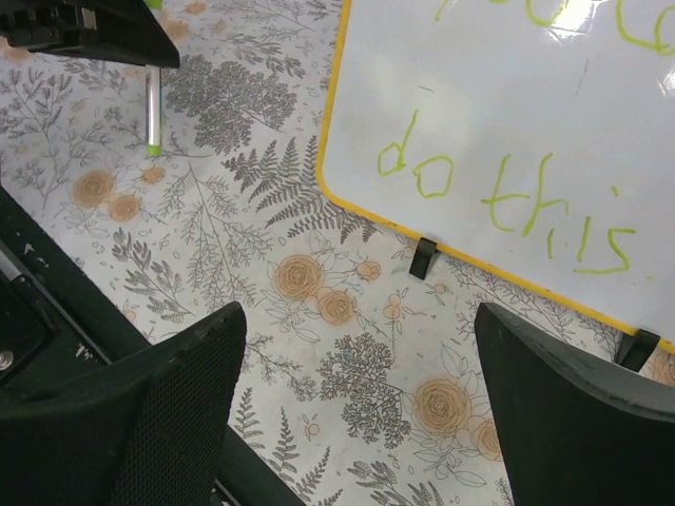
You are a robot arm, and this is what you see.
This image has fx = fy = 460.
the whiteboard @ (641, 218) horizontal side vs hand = right
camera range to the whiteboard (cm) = 27.2
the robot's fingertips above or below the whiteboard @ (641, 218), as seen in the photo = below
